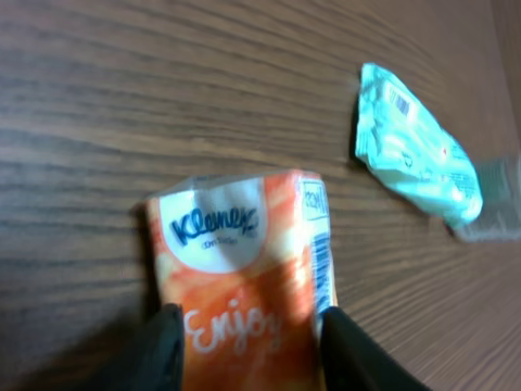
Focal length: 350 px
To bring the tool in line with the pale mint-green packet, nudge it right.
Along the camera's viewing axis, the pale mint-green packet is 0.21 meters out.
From the end effector fingertips to the orange Kleenex tissue pack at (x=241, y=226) it is 0.03 meters.
